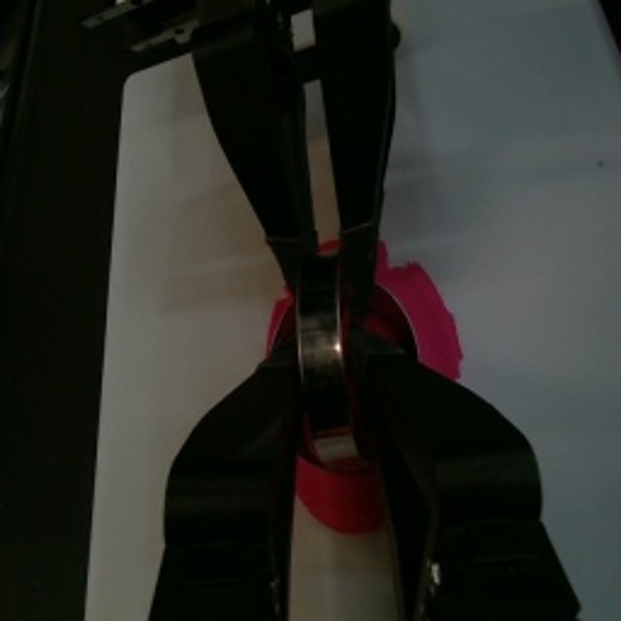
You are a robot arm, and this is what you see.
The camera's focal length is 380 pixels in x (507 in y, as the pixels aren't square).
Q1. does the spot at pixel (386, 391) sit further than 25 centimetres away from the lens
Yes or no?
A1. No.

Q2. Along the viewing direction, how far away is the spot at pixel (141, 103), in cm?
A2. Estimated at 23.5 centimetres.

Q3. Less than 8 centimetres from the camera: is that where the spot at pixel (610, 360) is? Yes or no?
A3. No.

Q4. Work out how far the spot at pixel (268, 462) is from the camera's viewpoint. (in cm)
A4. About 7.4 centimetres.

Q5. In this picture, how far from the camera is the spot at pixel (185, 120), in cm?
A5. The camera is 22.6 centimetres from the spot at pixel (185, 120).

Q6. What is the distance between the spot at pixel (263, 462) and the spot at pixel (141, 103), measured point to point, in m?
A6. Straight line: 0.222 metres.

